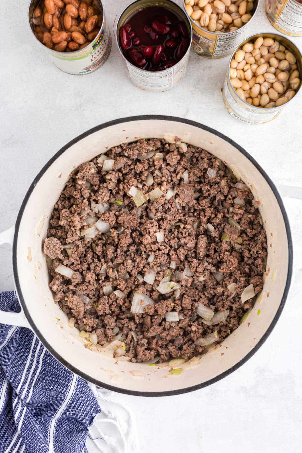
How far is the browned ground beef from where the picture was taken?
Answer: 54.1 cm
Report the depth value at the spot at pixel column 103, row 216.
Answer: 54.2 cm
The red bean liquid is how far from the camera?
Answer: 53.1 cm
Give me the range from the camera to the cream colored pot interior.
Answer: 52.9 cm
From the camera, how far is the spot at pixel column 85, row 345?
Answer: 53.6 cm
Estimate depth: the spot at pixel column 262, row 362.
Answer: 59.0 cm
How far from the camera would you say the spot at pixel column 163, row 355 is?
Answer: 53.7 cm
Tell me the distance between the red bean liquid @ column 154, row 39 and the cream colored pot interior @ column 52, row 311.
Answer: 29.2 cm
